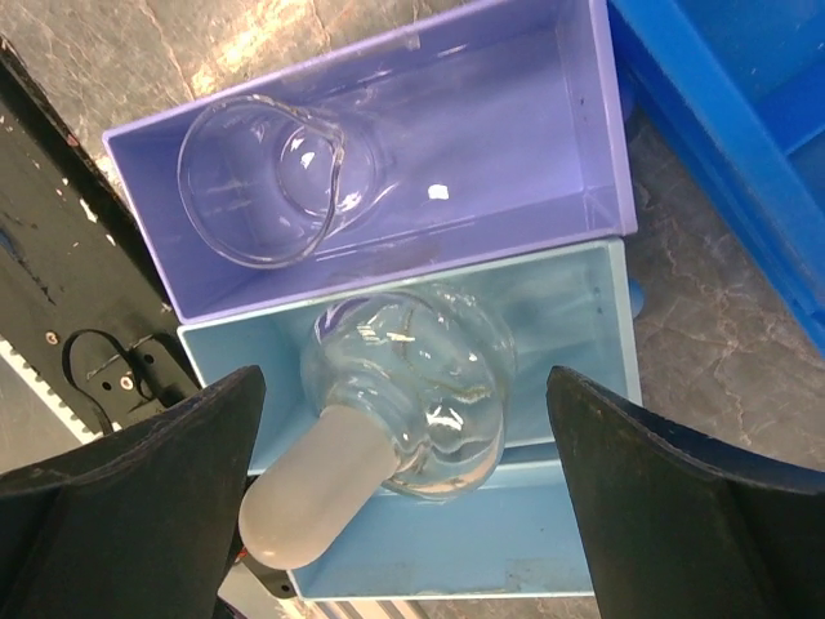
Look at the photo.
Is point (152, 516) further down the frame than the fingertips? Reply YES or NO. YES.
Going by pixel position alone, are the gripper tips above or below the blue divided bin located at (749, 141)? Below.
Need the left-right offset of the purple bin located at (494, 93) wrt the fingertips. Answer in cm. 3.8 centimetres right.
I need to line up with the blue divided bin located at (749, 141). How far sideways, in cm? 8.9 centimetres right.
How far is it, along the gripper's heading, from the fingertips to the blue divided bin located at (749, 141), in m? 0.034 metres.
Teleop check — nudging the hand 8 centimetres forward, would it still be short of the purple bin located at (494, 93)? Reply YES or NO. YES.
